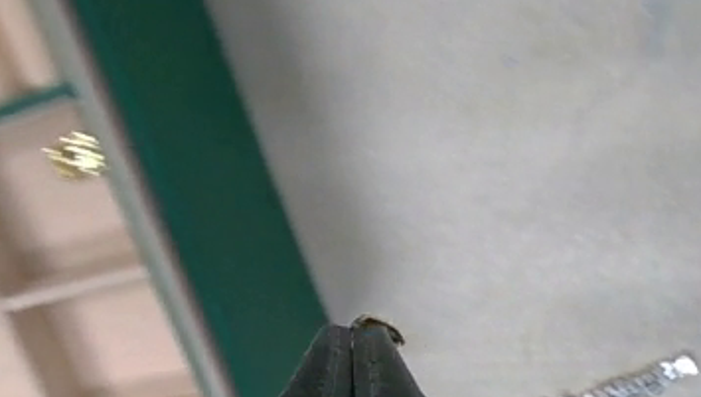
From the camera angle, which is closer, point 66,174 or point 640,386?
point 66,174

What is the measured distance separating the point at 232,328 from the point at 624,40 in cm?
11.4

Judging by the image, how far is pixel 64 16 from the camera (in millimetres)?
170

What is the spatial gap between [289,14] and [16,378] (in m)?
0.12

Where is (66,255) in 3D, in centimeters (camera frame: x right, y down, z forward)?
(-6.9, 1.4, 20.9)

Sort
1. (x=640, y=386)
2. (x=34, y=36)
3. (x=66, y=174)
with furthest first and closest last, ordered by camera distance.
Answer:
(x=640, y=386), (x=66, y=174), (x=34, y=36)

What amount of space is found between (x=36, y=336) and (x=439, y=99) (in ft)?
0.39

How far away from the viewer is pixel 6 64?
0.18 m

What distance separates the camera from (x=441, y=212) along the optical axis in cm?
23.0

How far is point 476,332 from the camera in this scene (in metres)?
0.24

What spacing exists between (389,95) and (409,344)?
72mm

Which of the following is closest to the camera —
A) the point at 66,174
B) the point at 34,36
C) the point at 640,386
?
the point at 34,36

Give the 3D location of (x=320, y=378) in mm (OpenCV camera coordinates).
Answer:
(-4, 24, 115)

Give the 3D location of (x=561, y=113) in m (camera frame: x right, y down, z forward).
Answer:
(0.052, -0.021, 0.214)

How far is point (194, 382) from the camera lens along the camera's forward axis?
21.0 cm

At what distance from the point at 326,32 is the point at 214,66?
0.098ft

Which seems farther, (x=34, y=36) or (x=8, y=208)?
(x=8, y=208)

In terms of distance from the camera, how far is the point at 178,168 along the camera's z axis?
0.622 feet

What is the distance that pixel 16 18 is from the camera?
17.7cm

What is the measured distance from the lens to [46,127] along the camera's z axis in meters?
0.20

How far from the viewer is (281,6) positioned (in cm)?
22.2

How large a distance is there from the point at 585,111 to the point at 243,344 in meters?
0.10
